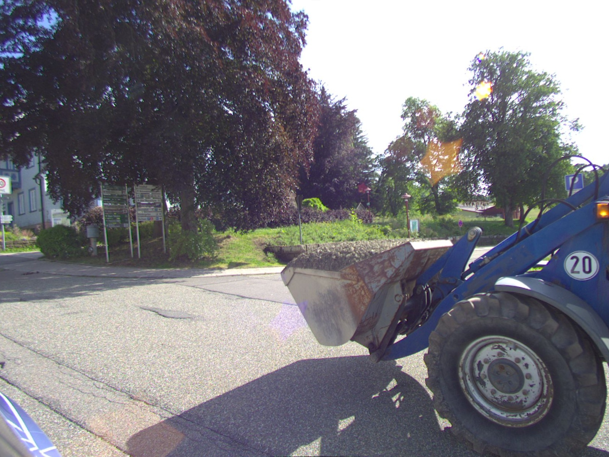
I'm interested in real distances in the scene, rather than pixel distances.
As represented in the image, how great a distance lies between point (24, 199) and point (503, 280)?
31258 mm

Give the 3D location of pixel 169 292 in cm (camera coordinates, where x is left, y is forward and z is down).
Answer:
(307, 875, 142)

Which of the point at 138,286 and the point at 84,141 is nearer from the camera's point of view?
the point at 138,286

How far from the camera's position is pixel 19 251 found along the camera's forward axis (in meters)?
19.4

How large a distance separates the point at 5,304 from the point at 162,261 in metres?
6.37

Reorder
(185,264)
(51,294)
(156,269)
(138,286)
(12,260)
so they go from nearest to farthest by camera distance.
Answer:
(51,294) → (138,286) → (156,269) → (185,264) → (12,260)

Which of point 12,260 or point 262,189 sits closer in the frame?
point 262,189

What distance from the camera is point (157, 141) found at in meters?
12.2

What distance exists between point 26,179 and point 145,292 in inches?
918

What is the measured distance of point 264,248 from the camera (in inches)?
656

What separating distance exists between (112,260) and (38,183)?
14914mm

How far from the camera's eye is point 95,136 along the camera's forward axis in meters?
11.6

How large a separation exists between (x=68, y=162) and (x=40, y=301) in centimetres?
758

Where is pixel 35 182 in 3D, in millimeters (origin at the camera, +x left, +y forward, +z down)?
(16416, 23841, -2733)

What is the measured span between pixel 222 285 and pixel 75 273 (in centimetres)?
544

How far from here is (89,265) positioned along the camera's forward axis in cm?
1344

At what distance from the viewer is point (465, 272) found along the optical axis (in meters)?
3.30

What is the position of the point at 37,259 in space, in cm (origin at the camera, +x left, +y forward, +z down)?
(1039, 1517, 119)

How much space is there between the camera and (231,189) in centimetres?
1419

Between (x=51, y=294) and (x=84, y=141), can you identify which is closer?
(x=51, y=294)

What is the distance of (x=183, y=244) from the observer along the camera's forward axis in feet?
45.6

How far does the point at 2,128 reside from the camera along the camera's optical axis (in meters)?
13.6

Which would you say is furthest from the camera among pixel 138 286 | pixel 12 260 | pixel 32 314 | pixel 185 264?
pixel 12 260
